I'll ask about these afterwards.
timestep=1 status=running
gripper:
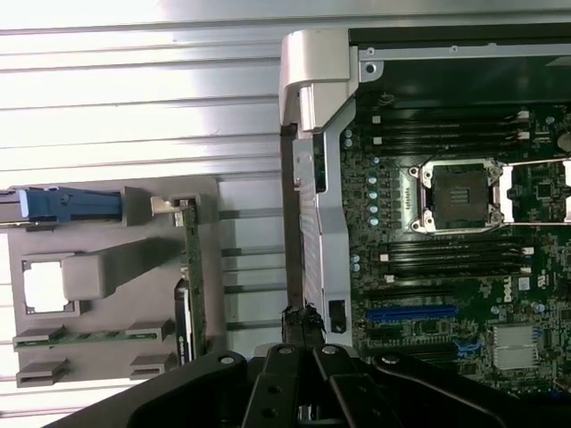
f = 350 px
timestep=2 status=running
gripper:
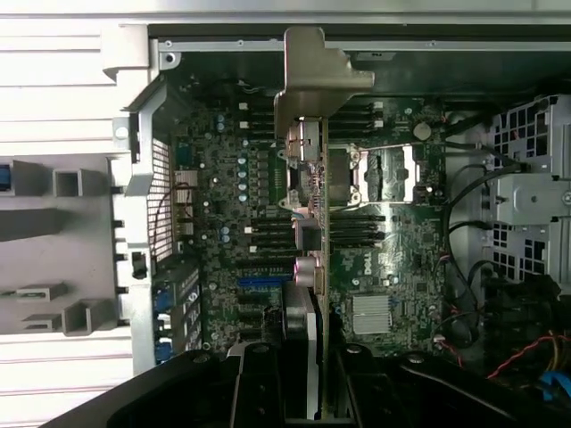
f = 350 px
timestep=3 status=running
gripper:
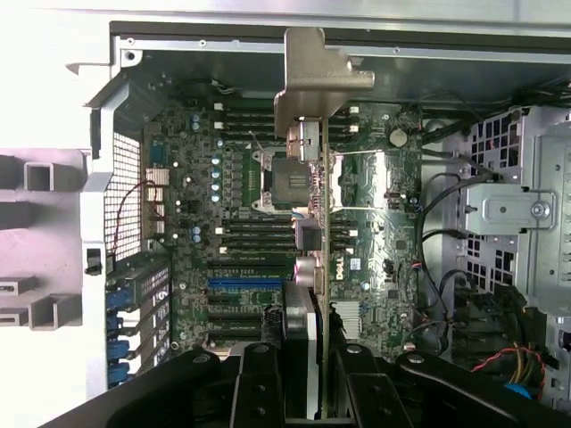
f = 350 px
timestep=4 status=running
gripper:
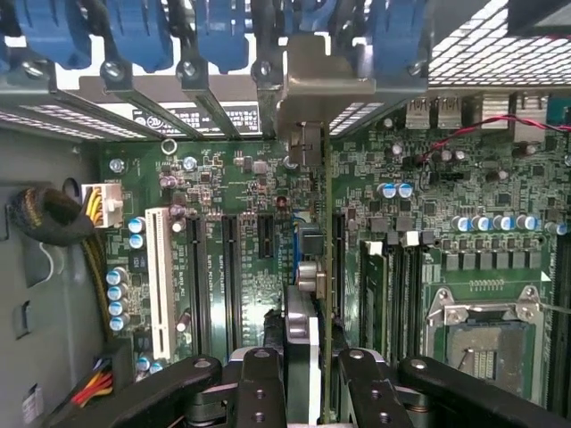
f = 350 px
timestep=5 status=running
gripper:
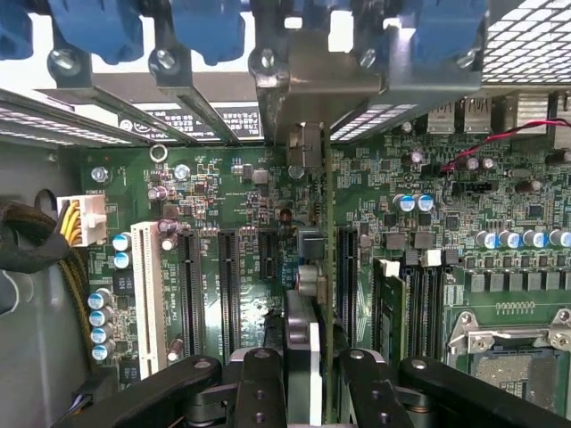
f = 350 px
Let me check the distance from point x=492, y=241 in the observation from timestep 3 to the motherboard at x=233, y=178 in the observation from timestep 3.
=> 28.7 cm
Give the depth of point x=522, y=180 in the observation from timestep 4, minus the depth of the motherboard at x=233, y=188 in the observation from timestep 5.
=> 2.9 cm
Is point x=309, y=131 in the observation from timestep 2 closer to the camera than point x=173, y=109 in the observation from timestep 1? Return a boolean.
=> True
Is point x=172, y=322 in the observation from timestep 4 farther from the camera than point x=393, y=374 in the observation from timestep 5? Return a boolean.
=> True
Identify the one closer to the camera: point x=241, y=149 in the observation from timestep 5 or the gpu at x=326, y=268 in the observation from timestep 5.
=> The gpu at x=326, y=268 in the observation from timestep 5
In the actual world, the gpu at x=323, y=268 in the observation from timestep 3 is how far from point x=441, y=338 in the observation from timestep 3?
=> 33.6 cm
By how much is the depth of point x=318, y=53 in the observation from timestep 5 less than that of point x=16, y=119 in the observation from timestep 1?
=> 29.3 cm
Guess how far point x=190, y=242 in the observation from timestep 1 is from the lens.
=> 29.7 cm
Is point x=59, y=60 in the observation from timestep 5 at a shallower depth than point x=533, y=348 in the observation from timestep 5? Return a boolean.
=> True
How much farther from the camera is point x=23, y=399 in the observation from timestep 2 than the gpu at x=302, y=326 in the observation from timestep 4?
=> 29.9 cm
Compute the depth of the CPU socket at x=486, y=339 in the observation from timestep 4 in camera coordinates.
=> 21.8 cm
